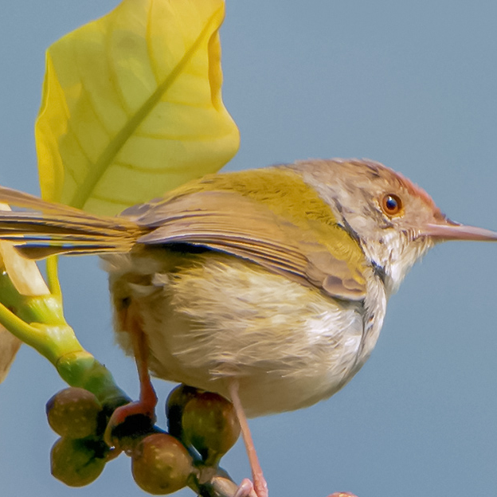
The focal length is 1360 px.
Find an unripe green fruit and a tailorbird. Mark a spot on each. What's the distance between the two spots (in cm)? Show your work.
Unripe green fruit: at (209, 425), depth ≈ 22.8 cm
Tailorbird: at (242, 277), depth ≈ 27.7 cm
Difference across the image ≈ 2.6 cm
Depth difference = 27.7 - 22.8 = 4.9 cm
Distance = √(difference across the image² + depth difference²) = √(2.6² + 4.9²) = 5.5 cm
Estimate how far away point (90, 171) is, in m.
0.248
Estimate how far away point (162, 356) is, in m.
0.276
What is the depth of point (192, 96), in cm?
24.4
